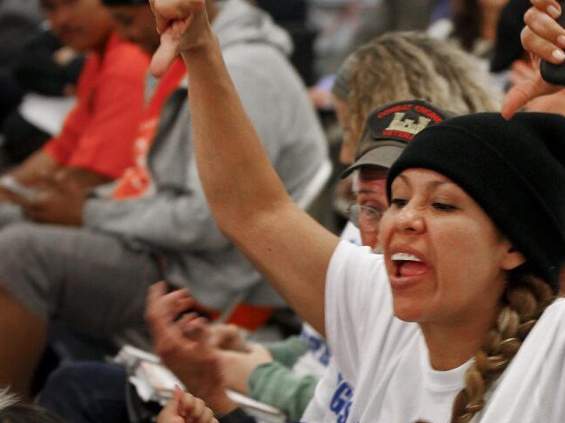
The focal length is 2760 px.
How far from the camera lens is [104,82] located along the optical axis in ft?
27.5

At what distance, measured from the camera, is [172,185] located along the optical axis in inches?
303

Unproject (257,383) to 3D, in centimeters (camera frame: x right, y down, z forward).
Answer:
(-5, 37, 595)

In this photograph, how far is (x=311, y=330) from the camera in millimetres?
6183

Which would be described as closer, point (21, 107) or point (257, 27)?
point (257, 27)

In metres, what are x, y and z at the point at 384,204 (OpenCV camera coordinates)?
(0.19, -0.01, 5.04)

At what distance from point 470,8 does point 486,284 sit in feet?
17.6

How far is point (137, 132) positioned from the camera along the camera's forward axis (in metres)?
8.25

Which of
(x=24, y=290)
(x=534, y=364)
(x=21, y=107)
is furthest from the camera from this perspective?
(x=21, y=107)

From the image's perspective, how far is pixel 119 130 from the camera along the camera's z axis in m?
8.32

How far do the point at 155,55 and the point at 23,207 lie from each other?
13.9 ft

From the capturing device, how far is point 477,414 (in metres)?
4.07

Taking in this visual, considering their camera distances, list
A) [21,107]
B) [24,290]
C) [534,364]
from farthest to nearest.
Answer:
1. [21,107]
2. [24,290]
3. [534,364]

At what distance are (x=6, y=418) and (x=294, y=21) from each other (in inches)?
392

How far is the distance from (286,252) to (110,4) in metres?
3.32

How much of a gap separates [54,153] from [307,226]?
14.5 feet

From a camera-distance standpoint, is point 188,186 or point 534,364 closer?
point 534,364

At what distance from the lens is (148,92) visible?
7.98 metres

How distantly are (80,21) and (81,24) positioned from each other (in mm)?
11

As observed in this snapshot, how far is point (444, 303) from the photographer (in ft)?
13.3

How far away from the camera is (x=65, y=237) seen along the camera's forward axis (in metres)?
7.69

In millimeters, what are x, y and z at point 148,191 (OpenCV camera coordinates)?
(-378, -56, 7826)

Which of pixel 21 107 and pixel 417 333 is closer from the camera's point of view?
pixel 417 333
